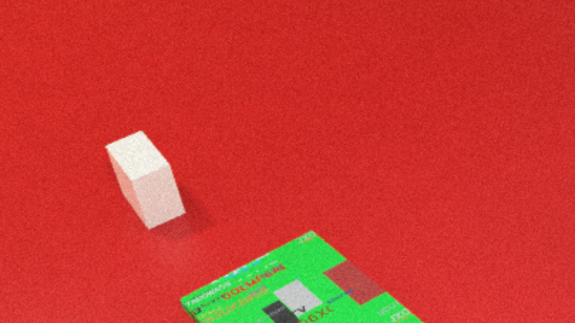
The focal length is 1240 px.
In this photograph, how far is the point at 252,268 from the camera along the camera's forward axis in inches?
39.98

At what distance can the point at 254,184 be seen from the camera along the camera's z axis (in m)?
1.145

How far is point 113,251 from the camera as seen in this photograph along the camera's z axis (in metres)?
1.103

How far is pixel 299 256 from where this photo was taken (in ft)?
3.328

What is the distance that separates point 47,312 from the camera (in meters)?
1.046

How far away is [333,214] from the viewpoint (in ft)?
3.522

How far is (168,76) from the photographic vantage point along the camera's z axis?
1379 millimetres

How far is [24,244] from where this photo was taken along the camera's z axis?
1148 millimetres
